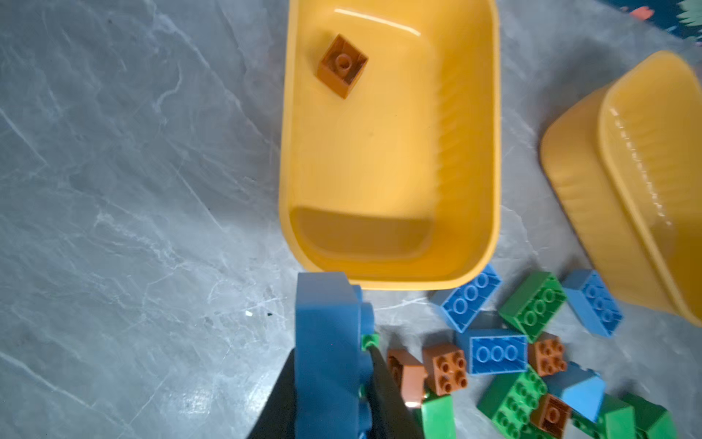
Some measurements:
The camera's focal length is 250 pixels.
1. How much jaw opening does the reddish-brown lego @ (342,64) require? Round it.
The real-world width of the reddish-brown lego @ (342,64) is close to 3 cm.
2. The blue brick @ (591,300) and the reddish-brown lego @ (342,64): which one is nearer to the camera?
Between the reddish-brown lego @ (342,64) and the blue brick @ (591,300), the nearer to the camera turns out to be the reddish-brown lego.
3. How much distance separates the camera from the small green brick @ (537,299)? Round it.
Along the camera's viewing axis, the small green brick @ (537,299) is 25 cm out.
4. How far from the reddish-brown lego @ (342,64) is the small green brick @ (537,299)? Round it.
The distance of the small green brick @ (537,299) from the reddish-brown lego @ (342,64) is about 28 cm.
